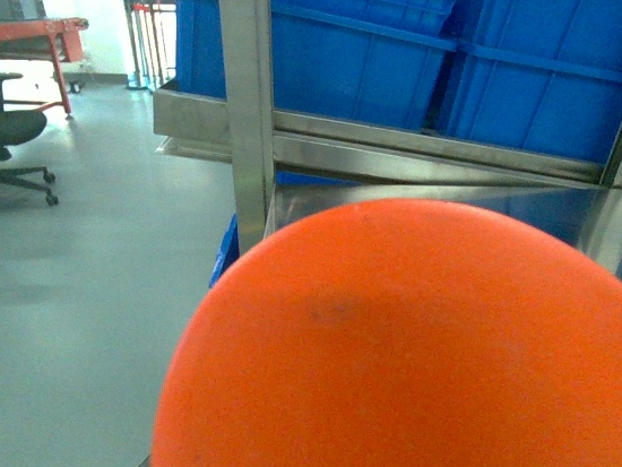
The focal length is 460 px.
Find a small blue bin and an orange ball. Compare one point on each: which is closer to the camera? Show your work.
Small blue bin: at (517, 101), depth ≈ 76.6 cm
Orange ball: at (402, 355), depth ≈ 6.3 cm
Compare the depths: 6.3 < 76.6
Closer to the camera: orange ball
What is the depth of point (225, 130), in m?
0.733
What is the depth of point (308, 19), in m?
0.742
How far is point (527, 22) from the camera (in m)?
0.705
